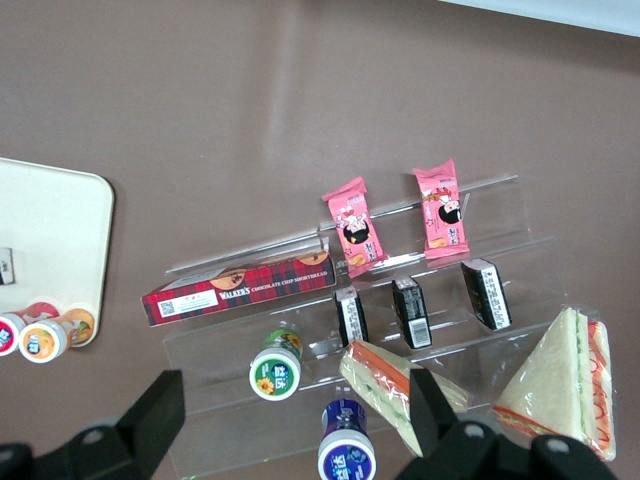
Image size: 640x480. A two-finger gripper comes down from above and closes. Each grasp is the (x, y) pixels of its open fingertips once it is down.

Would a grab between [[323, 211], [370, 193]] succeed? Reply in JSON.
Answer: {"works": true}

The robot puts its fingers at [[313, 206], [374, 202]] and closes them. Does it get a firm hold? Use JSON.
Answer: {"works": true}

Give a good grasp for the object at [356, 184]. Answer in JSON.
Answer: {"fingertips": [[324, 219], [375, 216]]}

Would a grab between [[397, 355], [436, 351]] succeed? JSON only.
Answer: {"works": false, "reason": "slips"}

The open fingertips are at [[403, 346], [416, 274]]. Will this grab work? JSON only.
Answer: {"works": false, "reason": "blocked"}

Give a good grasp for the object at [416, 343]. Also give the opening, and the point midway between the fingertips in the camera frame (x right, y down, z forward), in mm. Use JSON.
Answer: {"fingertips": [[390, 310], [429, 304]], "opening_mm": 48, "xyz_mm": [102, 80, 463]}

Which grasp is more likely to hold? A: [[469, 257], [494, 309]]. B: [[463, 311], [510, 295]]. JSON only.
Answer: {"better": "B", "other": "finger_hits_object"}

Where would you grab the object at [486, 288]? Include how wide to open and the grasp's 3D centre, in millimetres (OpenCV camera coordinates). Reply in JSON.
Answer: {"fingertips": [[460, 299], [507, 285]], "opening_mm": 58, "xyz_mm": [192, 62, 461]}

